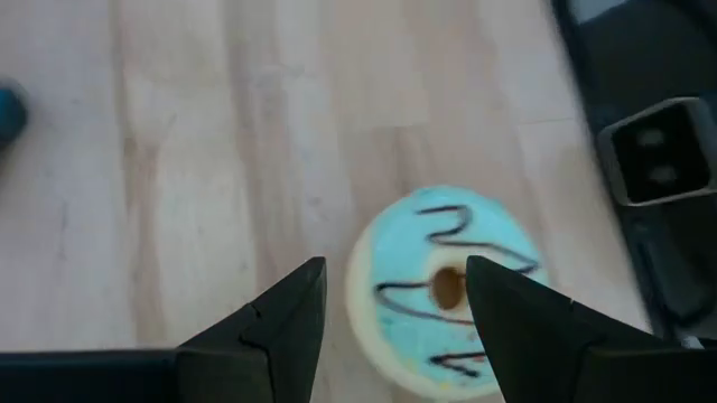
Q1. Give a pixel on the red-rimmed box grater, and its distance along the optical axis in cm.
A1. I can't spot any red-rimmed box grater.

